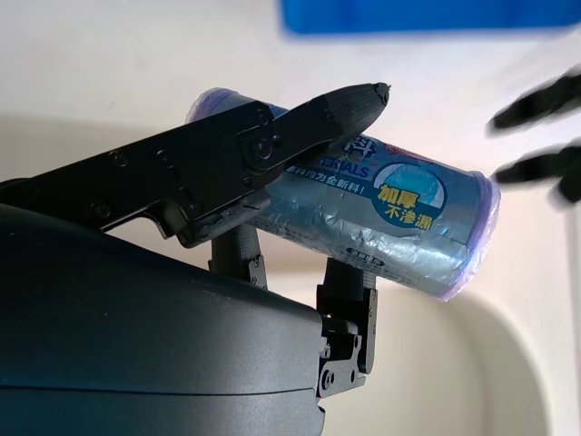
distance from camera to the spot at pixel x=369, y=21?
20.8 cm
